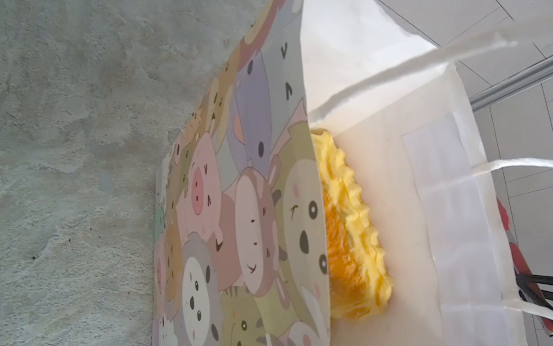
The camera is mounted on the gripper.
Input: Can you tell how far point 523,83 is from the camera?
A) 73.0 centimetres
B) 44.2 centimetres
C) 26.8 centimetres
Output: A
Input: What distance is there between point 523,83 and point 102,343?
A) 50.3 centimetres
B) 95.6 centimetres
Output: B
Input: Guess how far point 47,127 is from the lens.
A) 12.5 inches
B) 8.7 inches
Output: A
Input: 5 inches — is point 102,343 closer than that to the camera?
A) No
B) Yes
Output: A
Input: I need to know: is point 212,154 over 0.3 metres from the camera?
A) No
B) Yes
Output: A
